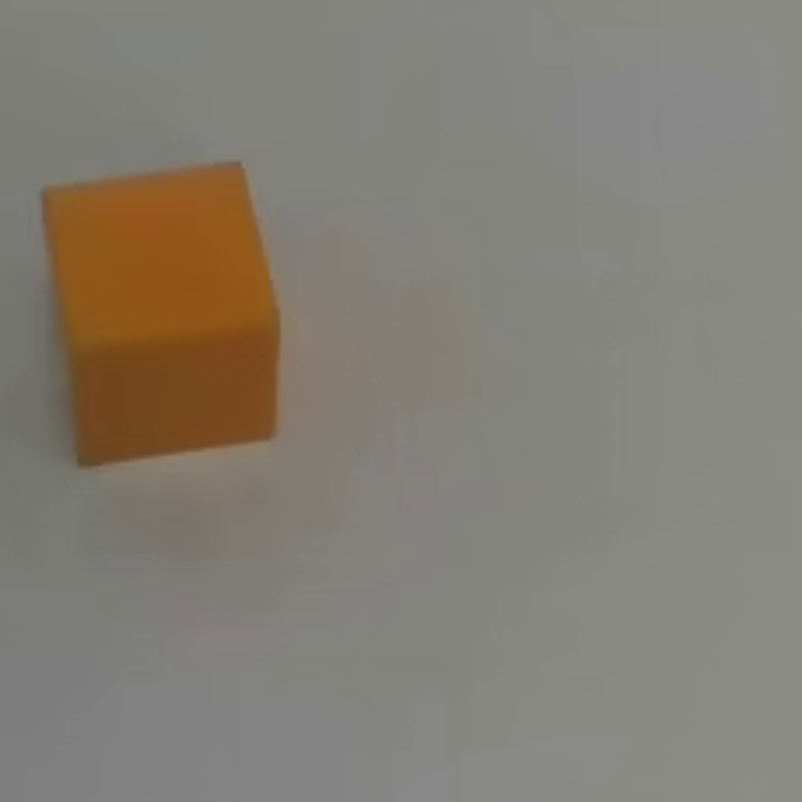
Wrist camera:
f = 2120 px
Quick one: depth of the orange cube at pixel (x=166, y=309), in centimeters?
Approximately 37.3 cm
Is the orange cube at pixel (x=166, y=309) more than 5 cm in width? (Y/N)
N
